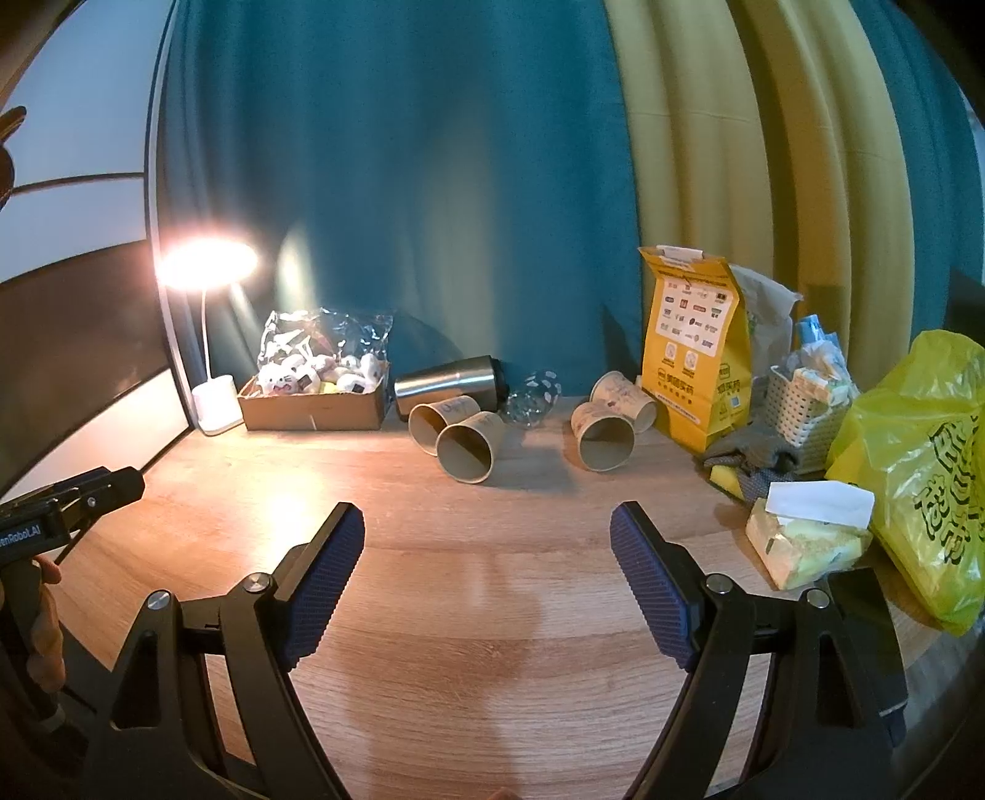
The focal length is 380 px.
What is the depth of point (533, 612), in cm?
27.4
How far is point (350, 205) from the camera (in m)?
0.51
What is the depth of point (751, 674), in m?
0.18
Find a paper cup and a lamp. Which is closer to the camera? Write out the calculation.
Paper cup: pixel (429, 418), depth ≈ 50.6 cm
Lamp: pixel (203, 265), depth ≈ 44.8 cm
Comparison: 44.8 < 50.6
Closer to the camera: lamp
